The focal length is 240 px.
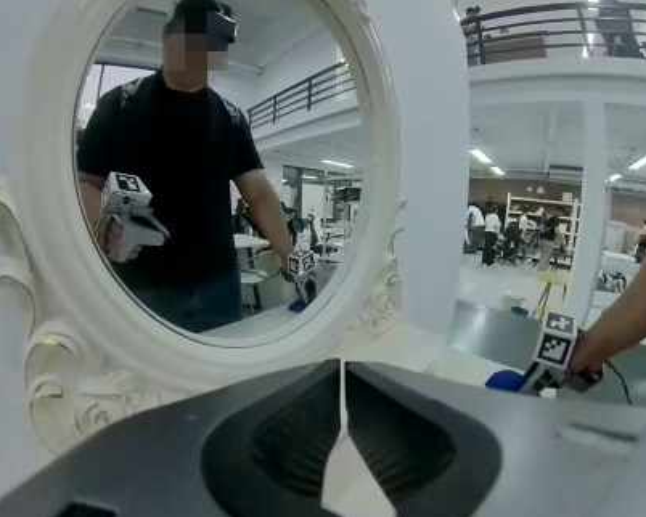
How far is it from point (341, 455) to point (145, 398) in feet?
1.032

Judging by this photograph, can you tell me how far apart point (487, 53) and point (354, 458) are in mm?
3818

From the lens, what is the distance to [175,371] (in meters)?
0.238

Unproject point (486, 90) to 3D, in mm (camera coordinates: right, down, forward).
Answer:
(1856, -1912, 2068)

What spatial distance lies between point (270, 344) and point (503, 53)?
3741 millimetres

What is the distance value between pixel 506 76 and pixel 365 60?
2836 mm

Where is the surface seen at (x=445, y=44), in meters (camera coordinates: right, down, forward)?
(0.440, -0.777, 0.630)

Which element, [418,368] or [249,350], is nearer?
[249,350]

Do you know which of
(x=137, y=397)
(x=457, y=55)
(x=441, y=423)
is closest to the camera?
(x=441, y=423)

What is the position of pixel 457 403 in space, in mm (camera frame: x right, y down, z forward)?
(40, 45, 62)

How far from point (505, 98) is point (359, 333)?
3.139 meters

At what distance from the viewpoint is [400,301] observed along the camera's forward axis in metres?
0.575

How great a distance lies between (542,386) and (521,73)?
304.3 cm

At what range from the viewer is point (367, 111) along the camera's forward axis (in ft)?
1.390

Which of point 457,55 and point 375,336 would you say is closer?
point 375,336

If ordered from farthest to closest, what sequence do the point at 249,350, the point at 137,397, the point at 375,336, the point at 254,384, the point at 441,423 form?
the point at 375,336 → the point at 249,350 → the point at 137,397 → the point at 254,384 → the point at 441,423

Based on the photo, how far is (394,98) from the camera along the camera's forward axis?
0.405m

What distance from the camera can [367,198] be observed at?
0.479 m

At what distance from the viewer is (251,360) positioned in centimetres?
31.7

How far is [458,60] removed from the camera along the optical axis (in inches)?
29.48

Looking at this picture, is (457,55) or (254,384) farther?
(457,55)

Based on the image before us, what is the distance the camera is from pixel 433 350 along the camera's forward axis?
50.3 cm

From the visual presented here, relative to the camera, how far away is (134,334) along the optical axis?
20.4 cm
